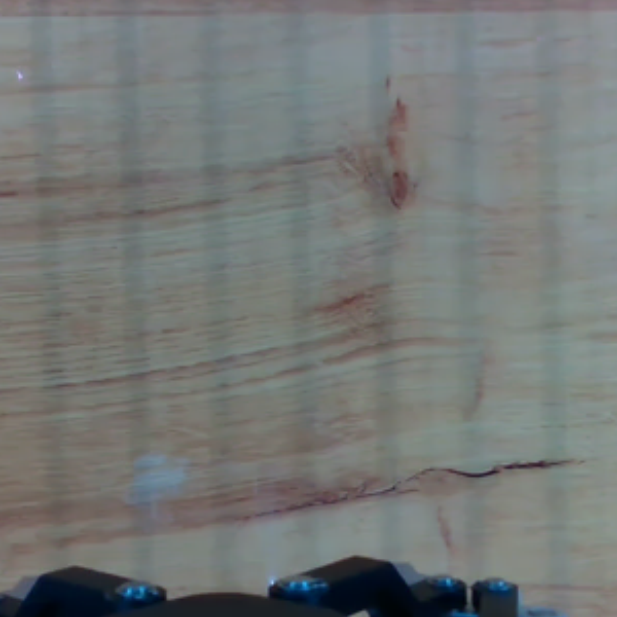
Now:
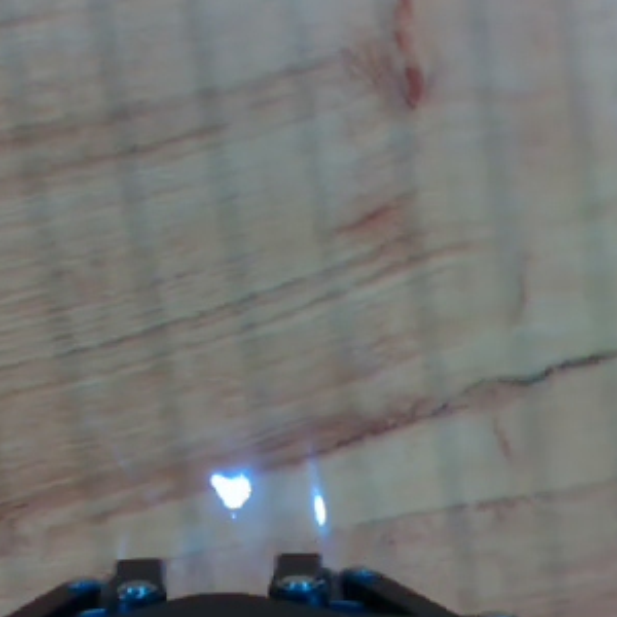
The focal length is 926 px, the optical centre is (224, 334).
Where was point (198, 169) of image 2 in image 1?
[195, 238]
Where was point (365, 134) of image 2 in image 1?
[350, 227]
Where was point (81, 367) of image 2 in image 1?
[64, 400]
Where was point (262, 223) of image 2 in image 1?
[246, 293]
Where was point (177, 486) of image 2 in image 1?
[136, 524]
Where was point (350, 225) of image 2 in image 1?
[327, 306]
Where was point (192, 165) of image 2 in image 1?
[190, 233]
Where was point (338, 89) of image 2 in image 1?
[331, 183]
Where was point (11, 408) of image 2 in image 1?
out of view
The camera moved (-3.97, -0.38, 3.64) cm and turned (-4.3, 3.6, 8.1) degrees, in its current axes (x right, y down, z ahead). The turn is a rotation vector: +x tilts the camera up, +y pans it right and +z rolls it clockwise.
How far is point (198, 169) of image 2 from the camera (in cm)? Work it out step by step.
In image 1: (195, 238)
Lens distortion: small
Corrected for the turn = (195, 238) rotated by (4.3, -3.6, -8.1) degrees = (118, 176)
Parallax in x = 118 - 198 = -80 px
Pixels from centre = 118 - 224 = -106 px
Depth = (focal length * move right - pixels from centre * move ahead) / parallax = (926 * (-3.97) - (-106) * 3.64) / (-80) = (-3676.22 - (-385.84)) / (-80) = -3290.38 / (-80) = 41.1 cm
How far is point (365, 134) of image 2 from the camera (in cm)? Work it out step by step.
In image 1: (350, 227)
Lens distortion: small
Corrected for the turn = (350, 227) rotated by (4.3, -3.6, -8.1) degrees = (271, 144)
Parallax in x = 271 - 365 = -94 px
Pixels from centre = 271 - 224 = 47 px
Depth = (focal length * move right - pixels from centre * move ahead) / parallax = (926 * (-3.97) - 47 * 3.64) / (-94) = (-3676.22 - 171.08) / (-94) = -3847.3 / (-94) = 40.9 cm
